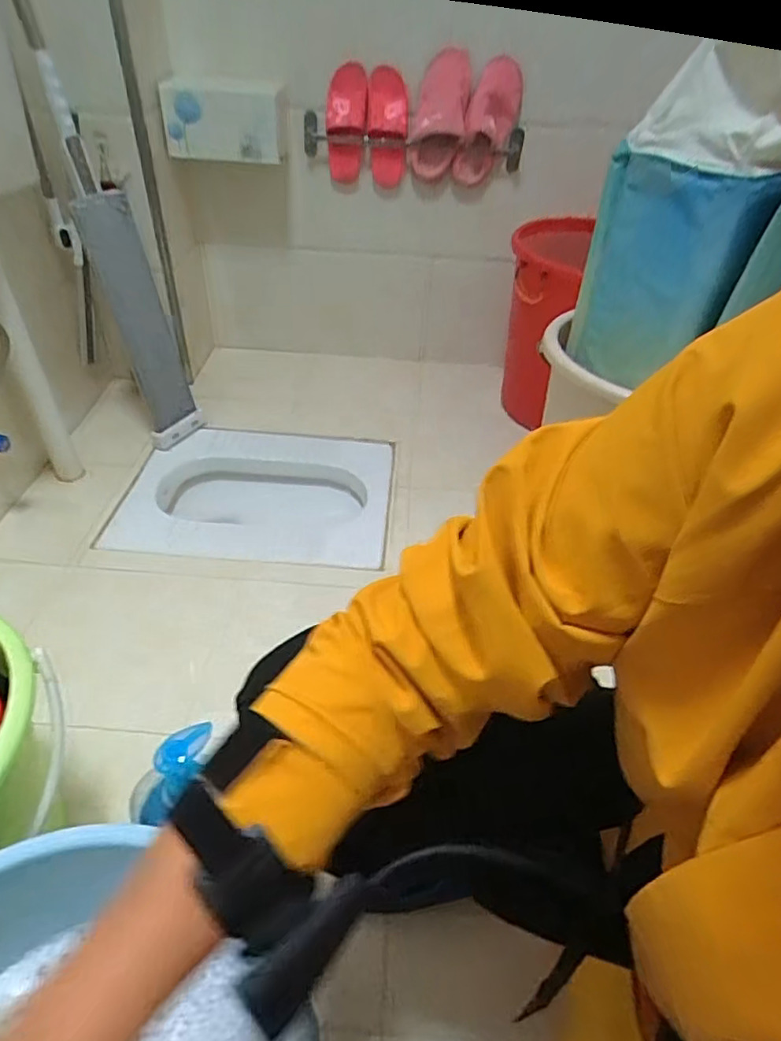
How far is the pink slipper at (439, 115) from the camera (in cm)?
118.5
